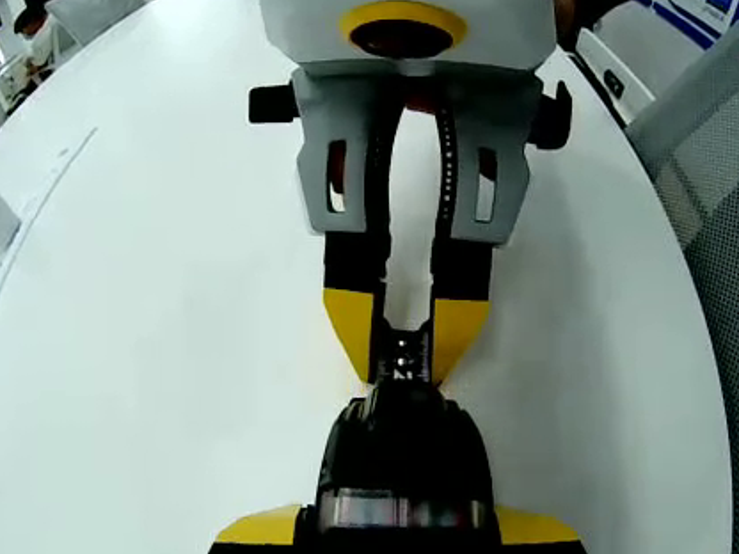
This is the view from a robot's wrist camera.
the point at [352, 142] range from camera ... 0.135 metres.
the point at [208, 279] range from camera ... 0.208 metres.
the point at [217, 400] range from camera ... 0.168 metres.
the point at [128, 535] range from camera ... 0.129 metres.
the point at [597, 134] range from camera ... 0.275 metres.
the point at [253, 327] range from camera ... 0.189 metres.
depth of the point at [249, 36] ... 0.443 metres.
